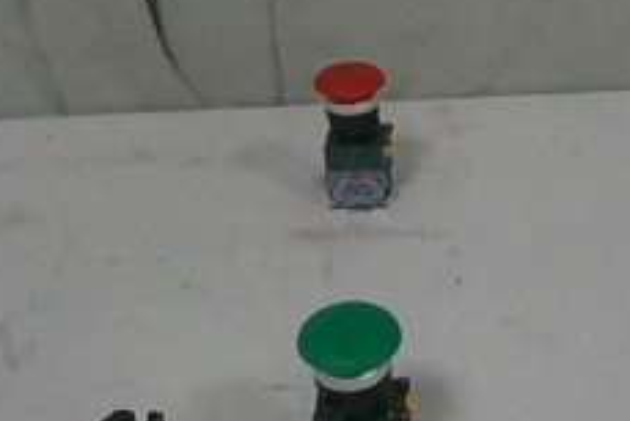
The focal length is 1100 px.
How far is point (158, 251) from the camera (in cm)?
58.3
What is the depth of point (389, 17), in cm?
68.0
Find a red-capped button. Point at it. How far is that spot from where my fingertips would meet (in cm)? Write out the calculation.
Where the fingertips would meet: pixel (553, 416), depth ≈ 10.0 cm
Red-capped button: pixel (350, 81), depth ≈ 58.5 cm
Forward = object depth - fingertip depth = 58.5 - 10.0 = 48.5 cm
Right of the fingertips ≈ -7.0 cm
Down from the fingertips ≈ -7.0 cm
Straight-line distance = √(forward² + right² + down²) = √(48.5² + (-7.0)² + (-7.0)²) = 49.5 cm
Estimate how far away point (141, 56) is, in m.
0.685
